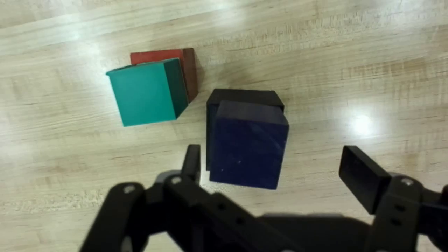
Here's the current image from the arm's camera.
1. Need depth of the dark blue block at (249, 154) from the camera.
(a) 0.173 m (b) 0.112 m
(a) 0.173 m
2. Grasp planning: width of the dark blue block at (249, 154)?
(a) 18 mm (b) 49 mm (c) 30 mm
(b) 49 mm
